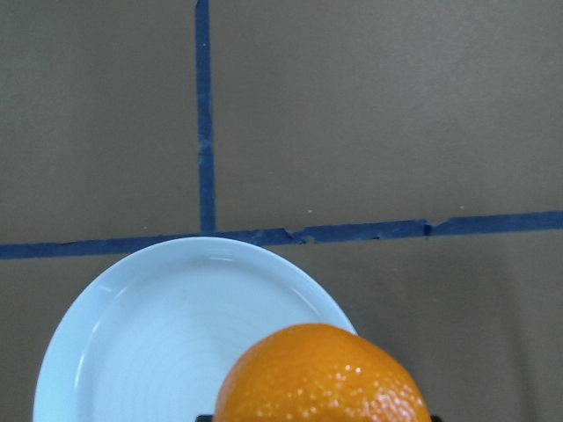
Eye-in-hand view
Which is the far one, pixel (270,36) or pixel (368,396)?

Pixel (270,36).

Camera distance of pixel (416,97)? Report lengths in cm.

About 24.1 cm.

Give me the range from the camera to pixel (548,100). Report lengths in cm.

About 22.8 cm.

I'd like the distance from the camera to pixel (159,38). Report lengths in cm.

About 27.7 cm.

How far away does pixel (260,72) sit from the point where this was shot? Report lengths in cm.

About 26.0 cm.

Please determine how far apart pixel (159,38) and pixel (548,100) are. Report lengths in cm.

About 24.5 cm.

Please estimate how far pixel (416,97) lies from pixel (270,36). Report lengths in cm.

About 10.1 cm.

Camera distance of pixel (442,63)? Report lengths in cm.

About 24.2 cm.

